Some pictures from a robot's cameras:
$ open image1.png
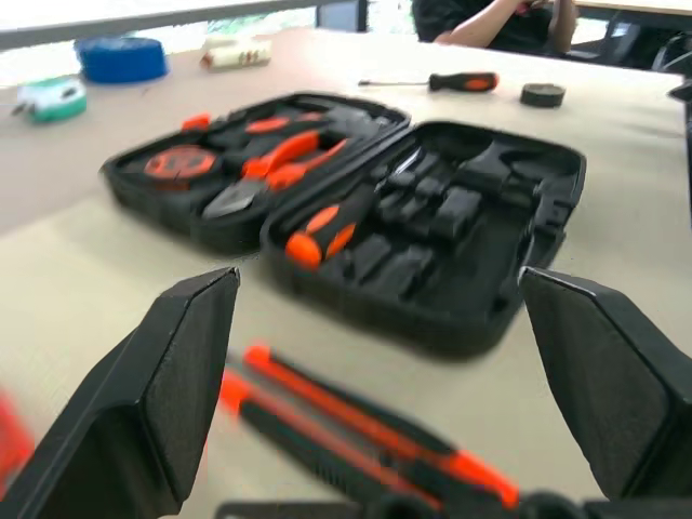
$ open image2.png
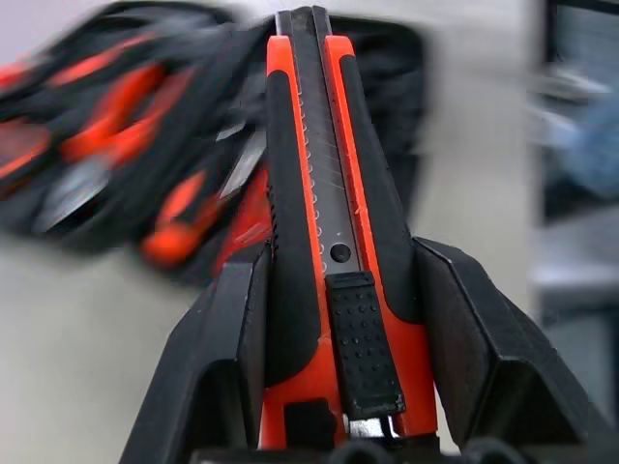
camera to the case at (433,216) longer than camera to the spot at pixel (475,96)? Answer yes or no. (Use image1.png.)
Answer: no
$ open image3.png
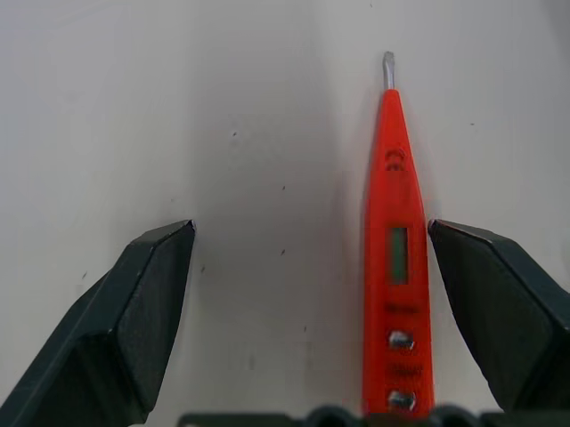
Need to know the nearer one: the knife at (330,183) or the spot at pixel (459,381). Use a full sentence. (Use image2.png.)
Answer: Looking at the knife at (330,183) and the spot at pixel (459,381), the camera sits closer to the spot at pixel (459,381).
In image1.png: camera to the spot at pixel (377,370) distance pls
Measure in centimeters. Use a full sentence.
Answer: From the lens, the spot at pixel (377,370) is about 18.4 cm away.
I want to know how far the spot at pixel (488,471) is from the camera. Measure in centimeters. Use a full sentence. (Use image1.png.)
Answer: The distance between the lens and the spot at pixel (488,471) is 14.5 cm.
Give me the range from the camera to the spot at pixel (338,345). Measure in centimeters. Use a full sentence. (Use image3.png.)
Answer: The spot at pixel (338,345) appears at a camera distance of 9.9 cm.
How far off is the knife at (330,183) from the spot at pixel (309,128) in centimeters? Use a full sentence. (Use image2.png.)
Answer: As the crow flies, the spot at pixel (309,128) to the knife at (330,183) is 2.1 cm.
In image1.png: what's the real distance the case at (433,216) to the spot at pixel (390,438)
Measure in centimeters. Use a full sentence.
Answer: As the crow flies, the case at (433,216) to the spot at pixel (390,438) is 15.0 cm.
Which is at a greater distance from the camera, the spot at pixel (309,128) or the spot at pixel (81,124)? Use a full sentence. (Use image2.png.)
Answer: Comparing the spot at pixel (81,124) and the spot at pixel (309,128), the more distant object is the spot at pixel (81,124).
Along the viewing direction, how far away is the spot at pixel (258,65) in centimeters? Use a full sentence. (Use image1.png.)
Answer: The range from the camera to the spot at pixel (258,65) is 66.1 cm.
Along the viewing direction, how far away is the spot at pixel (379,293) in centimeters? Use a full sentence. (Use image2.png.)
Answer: The distance between the lens and the spot at pixel (379,293) is 8.1 cm.
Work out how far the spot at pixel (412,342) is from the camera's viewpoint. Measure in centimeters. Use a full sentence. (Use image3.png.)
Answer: From the lens, the spot at pixel (412,342) is about 9.1 cm away.
